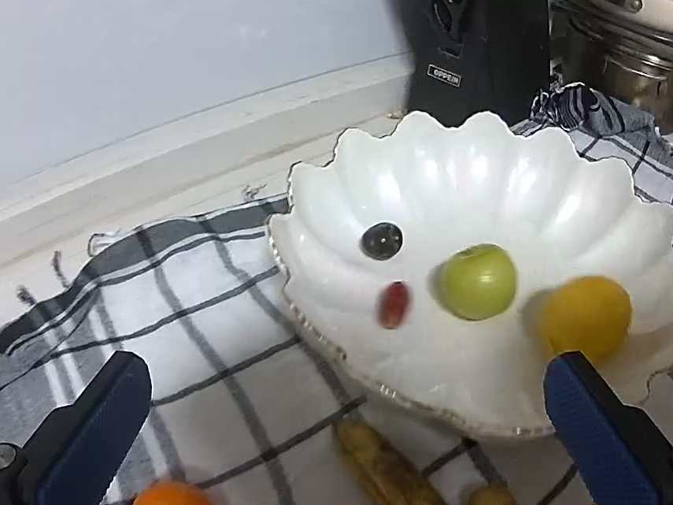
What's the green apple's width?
~2.1 inches.
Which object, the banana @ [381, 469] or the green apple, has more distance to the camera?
The green apple.
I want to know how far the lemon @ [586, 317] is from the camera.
~10.1 inches.
